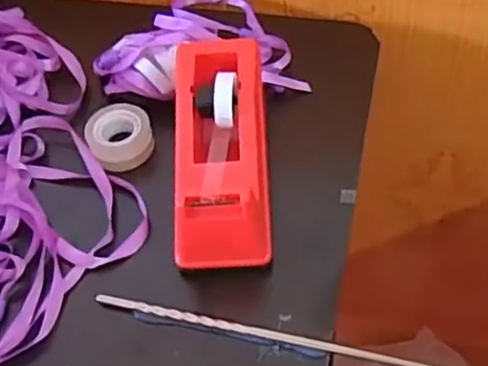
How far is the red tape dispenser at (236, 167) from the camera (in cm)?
43.9
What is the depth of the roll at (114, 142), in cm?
49.4
